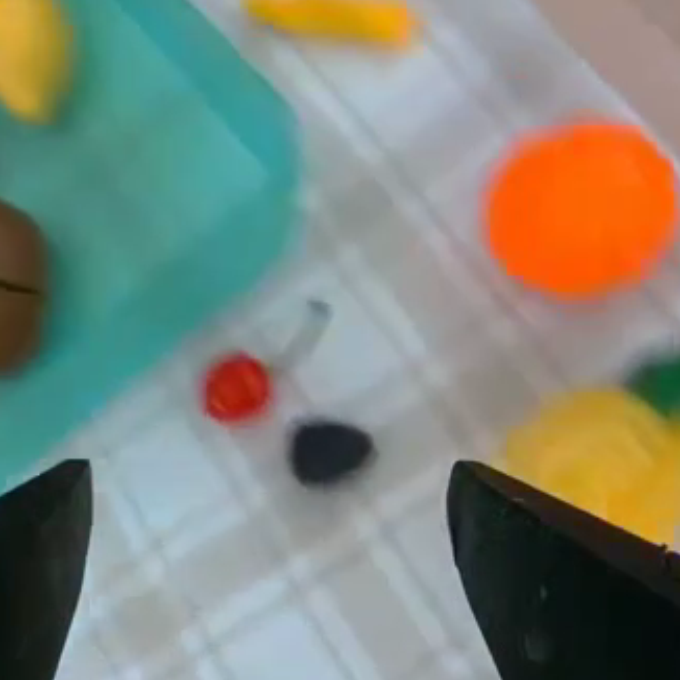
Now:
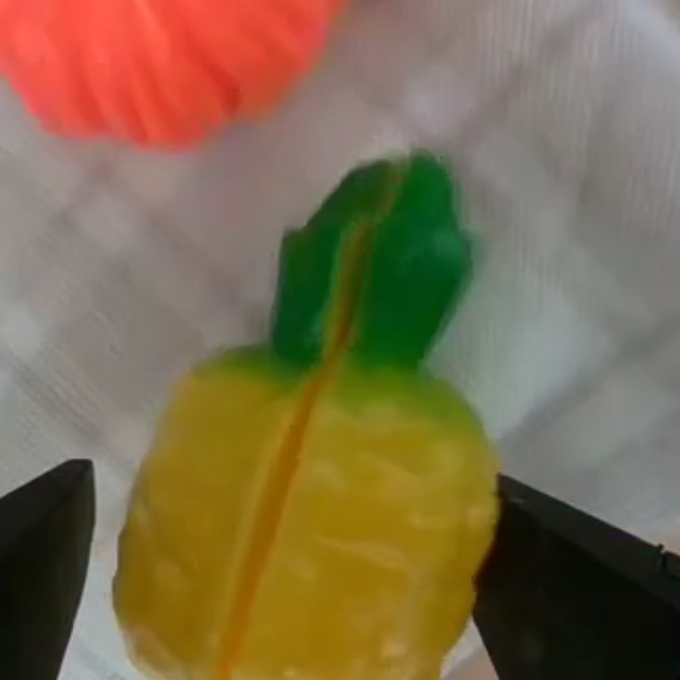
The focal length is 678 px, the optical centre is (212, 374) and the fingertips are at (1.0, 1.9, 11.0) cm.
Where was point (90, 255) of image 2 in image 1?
[488, 344]
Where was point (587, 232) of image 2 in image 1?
out of view
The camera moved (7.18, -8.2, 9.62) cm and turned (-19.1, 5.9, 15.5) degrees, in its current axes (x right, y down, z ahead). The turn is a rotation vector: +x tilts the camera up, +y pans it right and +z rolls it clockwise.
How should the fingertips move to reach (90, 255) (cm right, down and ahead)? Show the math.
Match in image 1: (488, 344)
Lens distortion: small
Corrected for the turn = (488, 344) rotated by (19.1, -5.9, -15.5) degrees = (380, 43)
Disparity in x = 380 - 90 = 290 px
Pixels from centre = 380 - 212 = 168 px
Depth = (focal length * move right - pixels from centre * move ahead) / disparity = (678 * 7.18 - 168 * 9.62) / 290 = (4868.04 - 1616.16) / 290 = 3251.88 / 290 = 11.2 cm
Right of the camera = (x - centre x) * depth / focal length = (90 - 212) * 11.2 / 678 = -2.0 cm
Down from the camera = (y - centre y) * depth / focal length = (255 - 374) * 11.2 / 678 = -2.0 cm
From the fingertips = (right, down, depth) - fingertips = (-2.0, -2.0, 11.2) - (1.0, 1.9, 11.0) = (-3.0, -3.9, 0.2) cm
Between the fingers? no
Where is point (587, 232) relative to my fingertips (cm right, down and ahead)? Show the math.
Match in image 1: out of view, so can't triangulate
Estimated depth ≈ 9.5 cm
Right of the camera = (x - centre x) * depth / focal length = (587 - 212) * 9.5 / 678 = 5.3 cm
Down from the camera = (y - centre y) * depth / focal length = (232 - 374) * 9.5 / 678 = -2.0 cm
From the fingertips = (right, down, depth) - fingertips = (5.3, -2.0, 9.5) - (1.0, 1.9, 11.0) = (4.3, -3.9, -1.5) cm
Between the fingers? no
